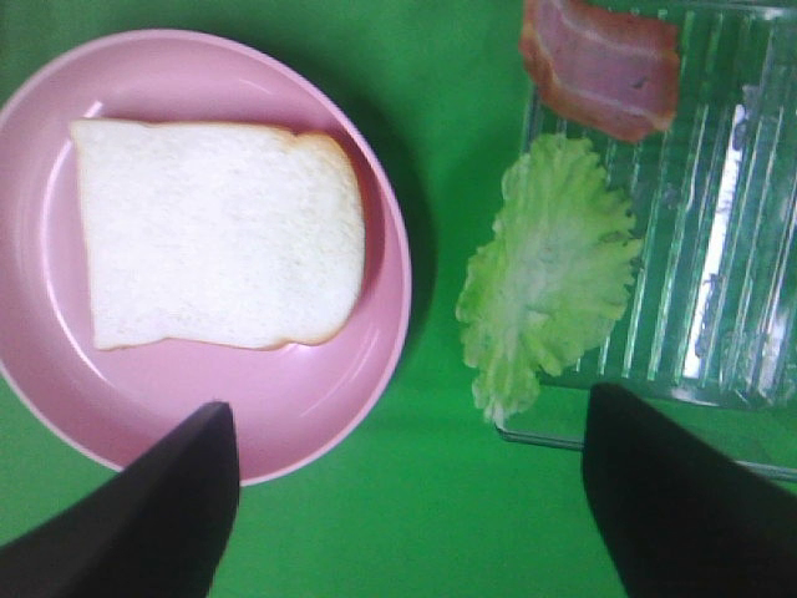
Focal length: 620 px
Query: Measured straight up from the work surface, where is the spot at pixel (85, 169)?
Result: Approx. 0.027 metres.
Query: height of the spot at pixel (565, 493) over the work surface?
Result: Approx. 0.000 metres.
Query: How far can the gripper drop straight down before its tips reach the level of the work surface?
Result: Approx. 0.177 metres.
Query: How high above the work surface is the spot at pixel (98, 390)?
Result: Approx. 0.018 metres.
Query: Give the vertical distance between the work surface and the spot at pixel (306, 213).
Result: Approx. 0.031 metres.
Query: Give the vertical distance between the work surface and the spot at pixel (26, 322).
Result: Approx. 0.020 metres.
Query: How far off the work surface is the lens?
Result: Approx. 0.288 metres.
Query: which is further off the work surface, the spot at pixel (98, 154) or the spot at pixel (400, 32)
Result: The spot at pixel (98, 154).
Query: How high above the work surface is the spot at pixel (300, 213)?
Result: Approx. 0.031 metres.
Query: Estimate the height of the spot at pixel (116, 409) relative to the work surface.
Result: Approx. 0.019 metres.
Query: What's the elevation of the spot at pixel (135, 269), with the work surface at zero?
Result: Approx. 0.031 metres.
